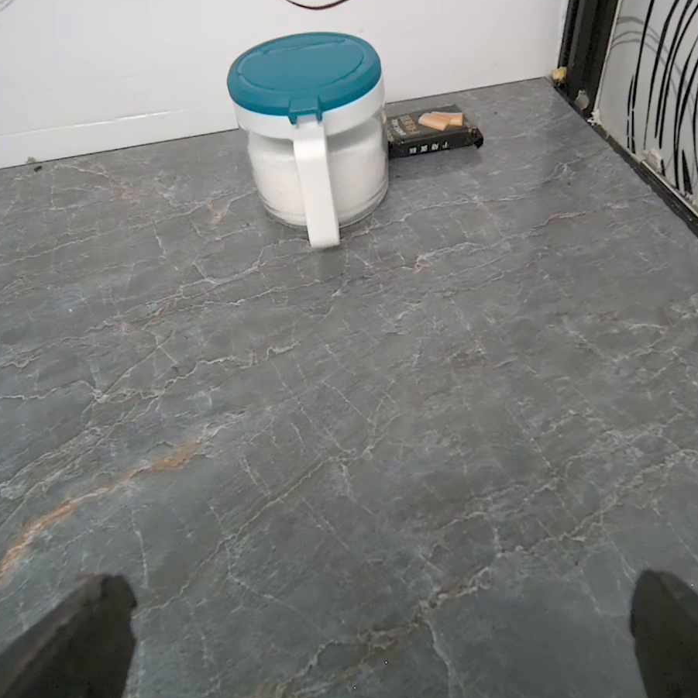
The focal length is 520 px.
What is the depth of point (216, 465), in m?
0.216
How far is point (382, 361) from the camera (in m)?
0.247
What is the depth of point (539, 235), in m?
0.300
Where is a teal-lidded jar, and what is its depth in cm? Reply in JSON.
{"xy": [309, 80], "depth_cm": 27.0}
